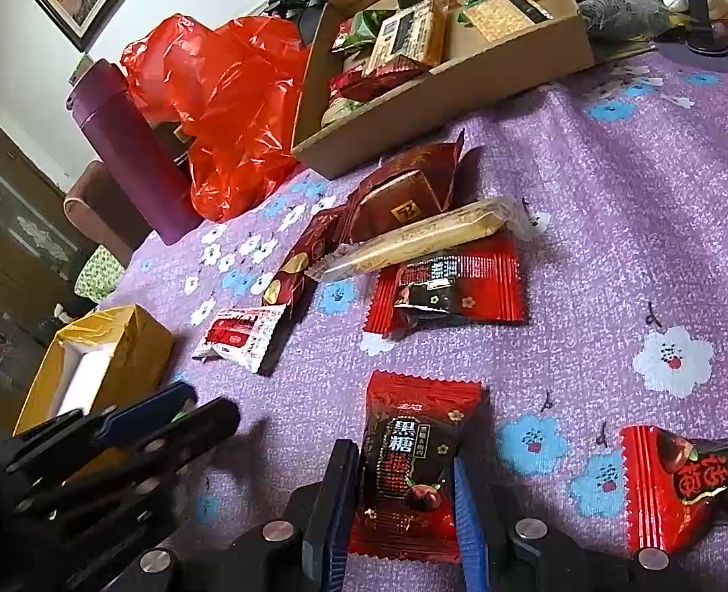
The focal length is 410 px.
The distance between the lens and the point at x=688, y=303 is 104 millimeters.
Depth-wise, of the point at x=258, y=5 and the point at x=349, y=216, the nearer is the point at x=349, y=216.
Measured in 3D, the distance from the point at x=238, y=494 to the point at x=688, y=303 is 195 millimeters.
Of the two, the point at x=238, y=494 and the point at x=194, y=368, the farther is the point at x=194, y=368.
The depth of the point at x=61, y=320 minus the depth of the point at x=302, y=482 comes out to 1951 millimeters.
